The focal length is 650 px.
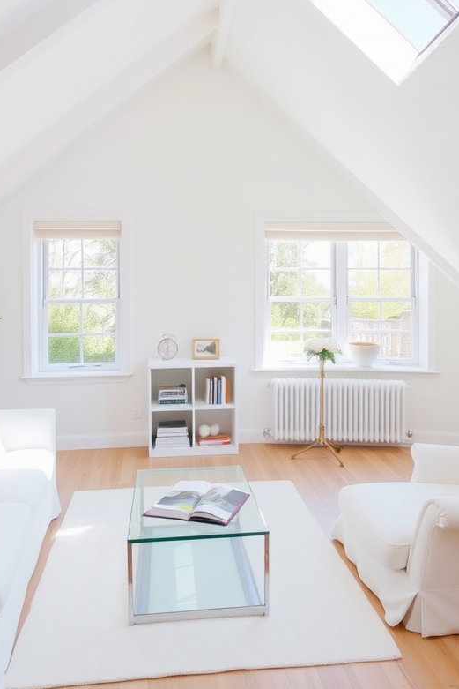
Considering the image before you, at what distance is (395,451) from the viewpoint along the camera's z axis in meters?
5.40

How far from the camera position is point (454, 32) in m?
2.30

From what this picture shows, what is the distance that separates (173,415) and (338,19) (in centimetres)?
345

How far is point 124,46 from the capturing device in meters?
3.99

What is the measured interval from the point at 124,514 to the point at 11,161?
8.53 ft

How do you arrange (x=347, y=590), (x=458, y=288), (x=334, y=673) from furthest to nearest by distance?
(x=458, y=288) > (x=347, y=590) > (x=334, y=673)

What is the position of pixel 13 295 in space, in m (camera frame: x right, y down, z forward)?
(-1.73, -0.41, 5.20)

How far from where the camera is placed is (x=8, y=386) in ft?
17.3

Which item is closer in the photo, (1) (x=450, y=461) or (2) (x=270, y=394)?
(1) (x=450, y=461)

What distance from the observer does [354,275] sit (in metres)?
5.68

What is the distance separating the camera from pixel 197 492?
3226 mm

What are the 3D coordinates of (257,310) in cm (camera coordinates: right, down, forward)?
(24, -30, 548)

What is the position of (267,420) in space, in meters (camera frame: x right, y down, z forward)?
(0.32, 0.63, 5.61)

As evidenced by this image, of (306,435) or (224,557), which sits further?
(306,435)

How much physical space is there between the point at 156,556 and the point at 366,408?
101 inches

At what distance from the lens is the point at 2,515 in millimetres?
2890

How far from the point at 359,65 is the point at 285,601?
2583 millimetres

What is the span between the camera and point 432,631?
278 centimetres

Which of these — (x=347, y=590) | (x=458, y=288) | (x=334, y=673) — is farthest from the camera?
(x=458, y=288)

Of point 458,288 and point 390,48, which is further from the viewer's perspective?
point 458,288

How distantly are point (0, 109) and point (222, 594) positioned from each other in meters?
2.73

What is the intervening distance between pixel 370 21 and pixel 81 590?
3011 mm

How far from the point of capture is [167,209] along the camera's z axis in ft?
17.4
